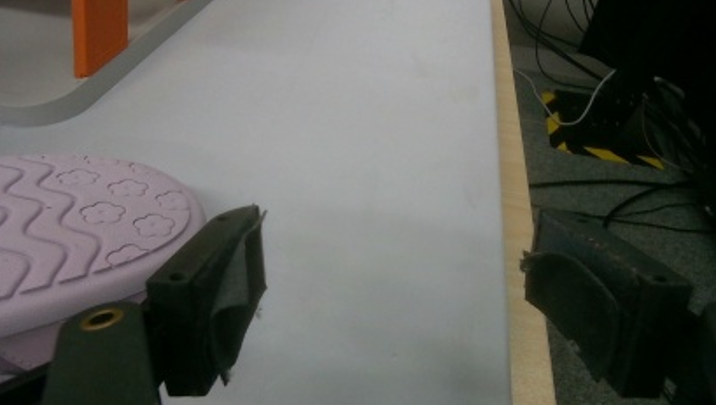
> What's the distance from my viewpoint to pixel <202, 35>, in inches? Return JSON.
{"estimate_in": 10.4}
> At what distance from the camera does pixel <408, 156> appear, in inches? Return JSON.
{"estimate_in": 7.5}
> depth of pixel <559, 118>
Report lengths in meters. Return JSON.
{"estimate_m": 1.264}
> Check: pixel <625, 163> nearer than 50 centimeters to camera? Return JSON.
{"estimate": false}
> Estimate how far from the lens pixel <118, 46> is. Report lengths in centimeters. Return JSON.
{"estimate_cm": 22.1}
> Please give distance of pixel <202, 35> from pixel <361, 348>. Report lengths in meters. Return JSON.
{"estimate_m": 0.239}
